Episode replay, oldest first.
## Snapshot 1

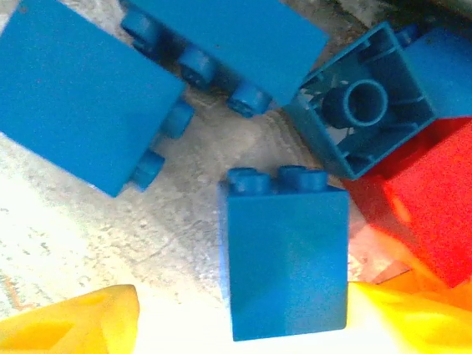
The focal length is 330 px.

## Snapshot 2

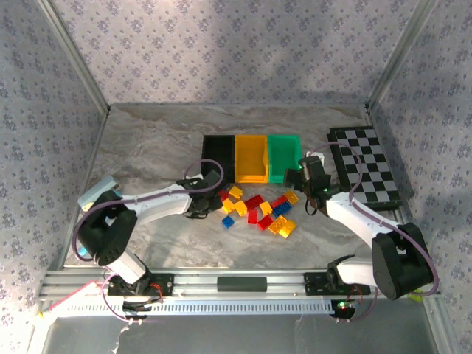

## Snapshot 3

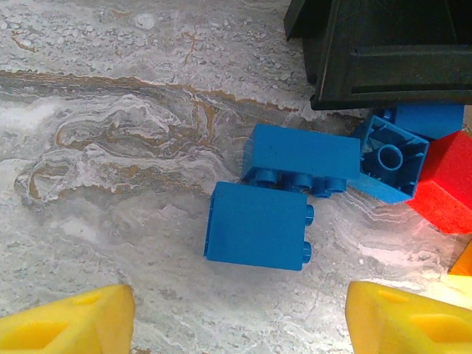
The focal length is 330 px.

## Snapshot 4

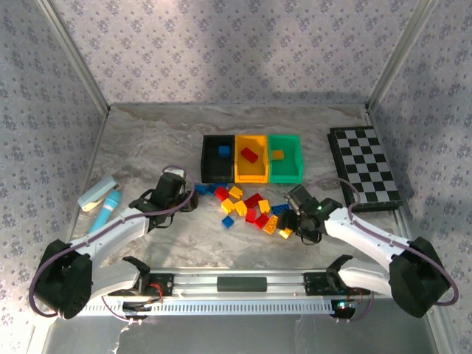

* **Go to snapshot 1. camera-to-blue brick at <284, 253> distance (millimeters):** 86
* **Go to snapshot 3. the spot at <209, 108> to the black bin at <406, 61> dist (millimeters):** 95
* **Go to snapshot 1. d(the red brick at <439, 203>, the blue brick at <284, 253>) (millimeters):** 45
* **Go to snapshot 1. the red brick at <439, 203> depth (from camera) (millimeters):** 90
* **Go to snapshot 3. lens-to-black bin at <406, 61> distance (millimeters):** 146
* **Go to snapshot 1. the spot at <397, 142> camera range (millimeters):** 93
